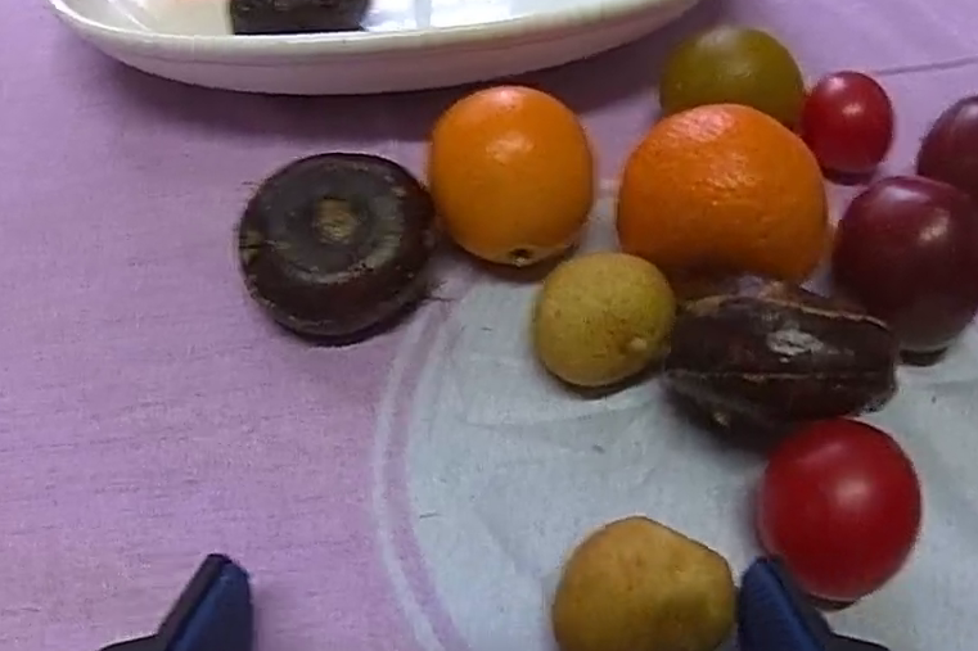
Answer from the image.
Scanning the photo from top to bottom, do you reach the dark fruit at (342, 230) before the red cherry tomato at (841, 497)?
yes

Counting items across the picture from one side, which side, left or right, should you count from for the red cherry tomato at (841, 497) to be counted after the dark fruit at (342, 230)?
left

Suppose the image were accidentally flipped horizontally. Would the yellow-green fruit at (648, 601) then show up to the left or right of the red cherry tomato at (841, 497)?
right

When passing the yellow-green fruit at (648, 601) over to the dark fruit at (342, 230), does the object travel leftward in the photo?
yes

Starting at the camera, which would the arm touch after the shorter straight move, the yellow-green fruit at (648, 601) or the dark fruit at (342, 230)?
the yellow-green fruit

